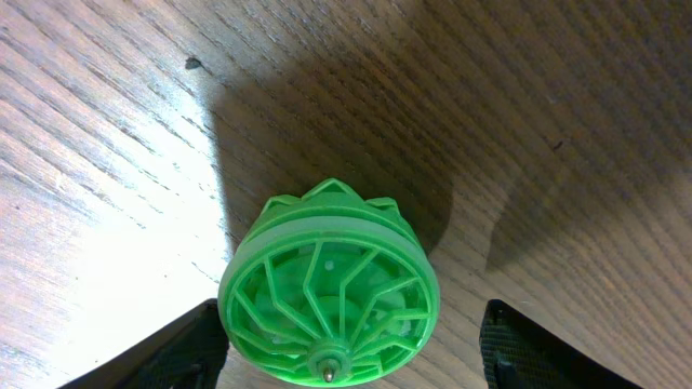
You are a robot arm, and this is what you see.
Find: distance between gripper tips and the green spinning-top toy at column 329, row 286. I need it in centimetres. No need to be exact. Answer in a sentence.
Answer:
It's 2 centimetres.
